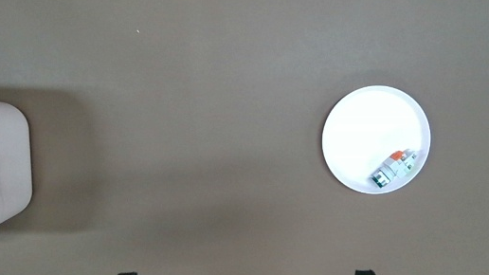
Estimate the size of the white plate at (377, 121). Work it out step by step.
Physical size: about 18.4 cm
Opposite edges: (376, 85), (376, 193)
Size in pixels = 193 - 85 = 108 px
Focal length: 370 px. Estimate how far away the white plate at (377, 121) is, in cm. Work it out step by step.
Depth = focal length * physical size / size in pixels = 370 * 18.4 / 108 = 63.0 cm
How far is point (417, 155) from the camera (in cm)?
62.9
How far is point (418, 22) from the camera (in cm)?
61.5
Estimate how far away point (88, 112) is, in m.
0.63
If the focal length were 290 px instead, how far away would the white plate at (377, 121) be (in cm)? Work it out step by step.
Depth = focal length * physical size / size in pixels = 290 * 18.4 / 108 = 49.4 cm
